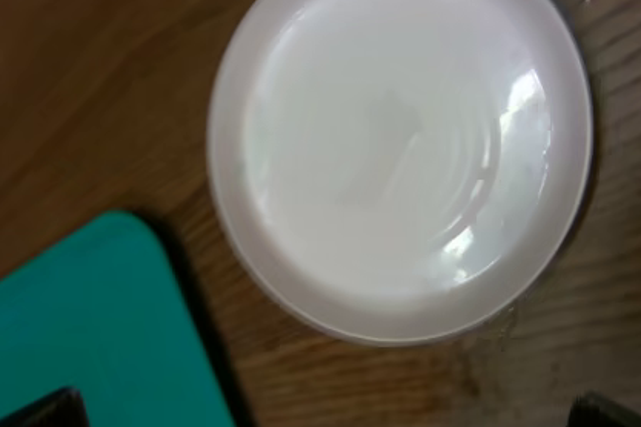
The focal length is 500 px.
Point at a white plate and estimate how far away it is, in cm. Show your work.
Pixel: (401, 105)
Opposite edges: (209, 151), (589, 151)
Span in pixels = 589 - 209 = 380 px
Physical span ≈ 18.9 cm
Depth = focal length · physical span / span in pixels = 500 · 18.9 / 380 = 24.9 cm
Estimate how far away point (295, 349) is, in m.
0.307
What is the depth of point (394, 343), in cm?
25.3
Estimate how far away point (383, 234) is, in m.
0.265
